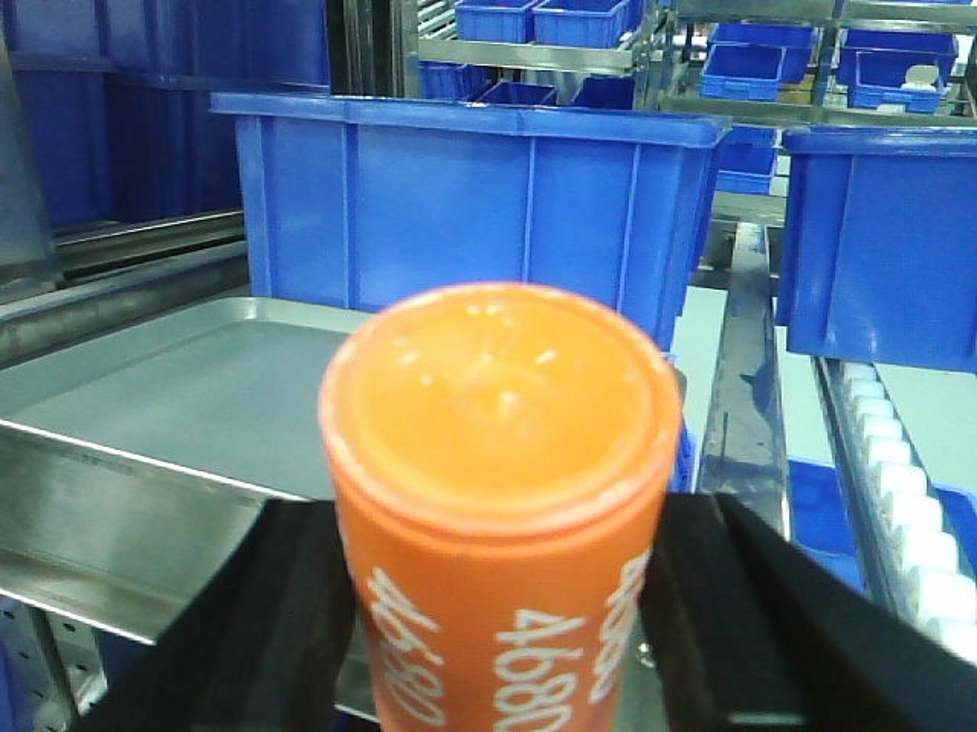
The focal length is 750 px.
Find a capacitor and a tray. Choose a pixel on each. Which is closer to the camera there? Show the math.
Capacitor: at (503, 459), depth ≈ 8.3 cm
Tray: at (185, 383), depth ≈ 44.9 cm
Comparison: 8.3 < 44.9
Closer to the camera: capacitor
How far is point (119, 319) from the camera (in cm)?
57.8
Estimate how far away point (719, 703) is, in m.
0.075
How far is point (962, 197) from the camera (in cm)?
53.8
